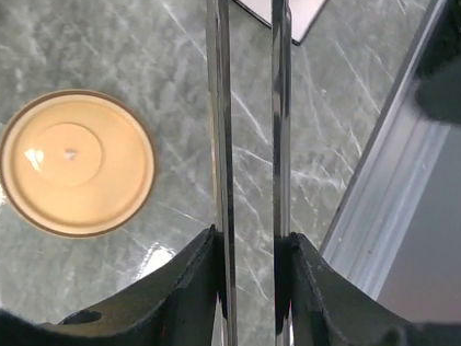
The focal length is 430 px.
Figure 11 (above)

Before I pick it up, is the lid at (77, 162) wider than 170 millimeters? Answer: no
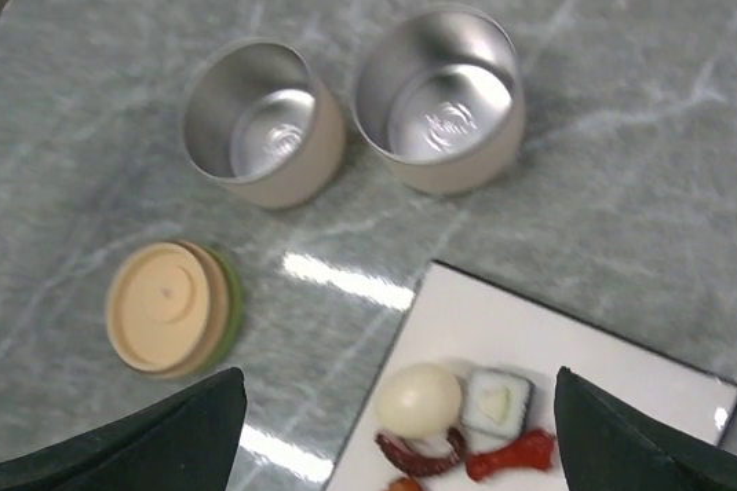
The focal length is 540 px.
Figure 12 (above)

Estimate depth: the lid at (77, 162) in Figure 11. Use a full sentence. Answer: The lid at (77, 162) in Figure 11 appears at a camera distance of 321 millimeters.
